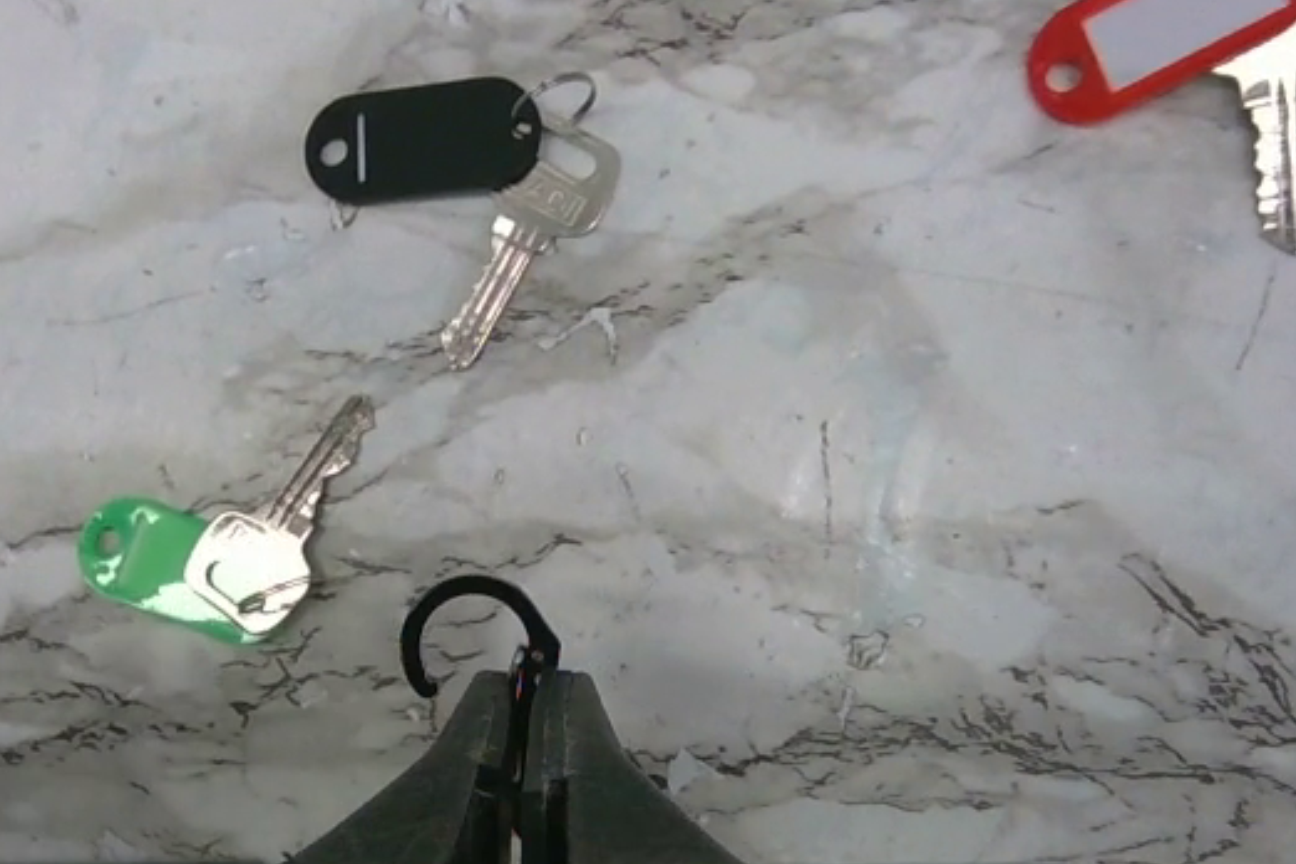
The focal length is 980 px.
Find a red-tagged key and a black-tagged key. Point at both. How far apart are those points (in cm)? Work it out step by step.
Red-tagged key: pixel (1158, 28), depth ≈ 17.5 cm
Black-tagged key: pixel (463, 135), depth ≈ 19.4 cm
Gap across the image ≈ 12.8 cm
Depth gap = 19.4 − 17.5 = 1.9 cm
Straight-line distance = √(gap across the image² + depth gap²) = √(12.8² + 1.9²) = 12.9 cm
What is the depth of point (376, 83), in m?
0.198
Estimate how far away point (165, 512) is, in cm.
20.4
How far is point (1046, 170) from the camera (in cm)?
18.4
